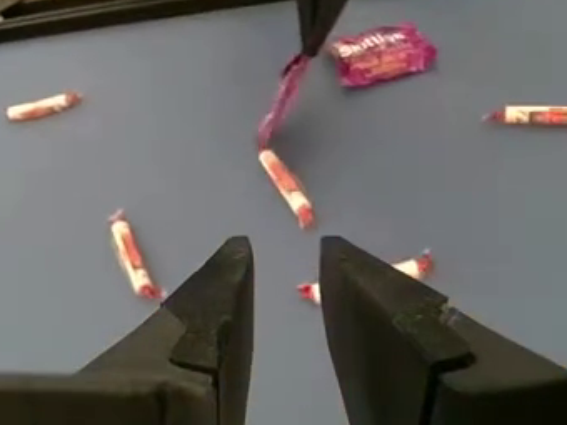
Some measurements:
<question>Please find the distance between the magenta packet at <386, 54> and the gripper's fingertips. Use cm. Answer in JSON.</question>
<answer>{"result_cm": 38.0}</answer>
